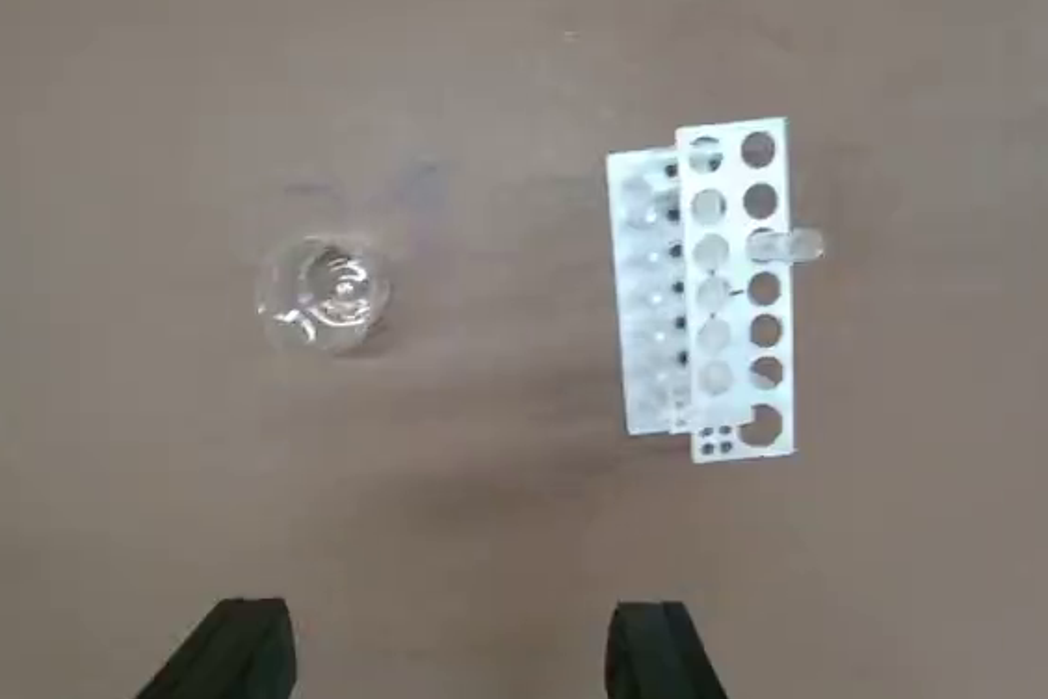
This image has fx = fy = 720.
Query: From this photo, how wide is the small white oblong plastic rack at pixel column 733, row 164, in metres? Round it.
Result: 0.07 m
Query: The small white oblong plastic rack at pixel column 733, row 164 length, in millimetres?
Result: 218 mm
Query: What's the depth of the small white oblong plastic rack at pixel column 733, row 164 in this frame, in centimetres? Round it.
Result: 45 cm
